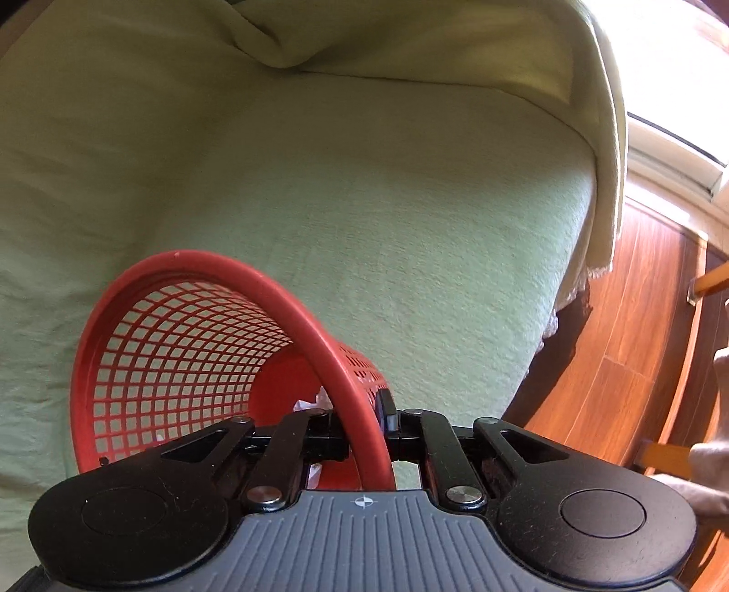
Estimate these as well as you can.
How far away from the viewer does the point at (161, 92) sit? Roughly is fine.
38 centimeters.
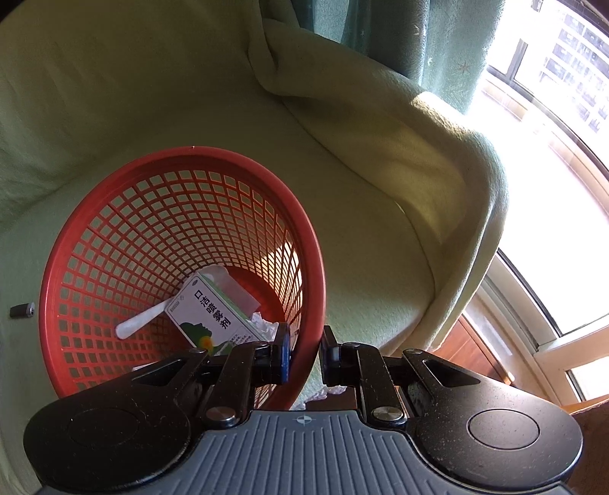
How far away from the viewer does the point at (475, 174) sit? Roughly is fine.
26 centimeters.
